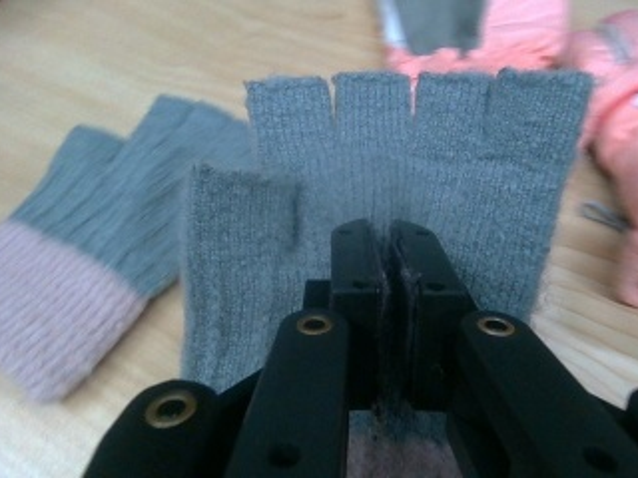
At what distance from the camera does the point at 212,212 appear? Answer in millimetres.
109 millimetres
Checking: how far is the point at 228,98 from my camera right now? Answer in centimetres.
26.1 centimetres
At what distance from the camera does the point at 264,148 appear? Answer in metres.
0.114 metres
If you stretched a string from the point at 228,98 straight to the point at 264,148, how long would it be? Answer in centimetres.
16.4 centimetres
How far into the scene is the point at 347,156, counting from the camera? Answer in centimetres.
11.2 centimetres
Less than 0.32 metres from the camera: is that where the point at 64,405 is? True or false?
True
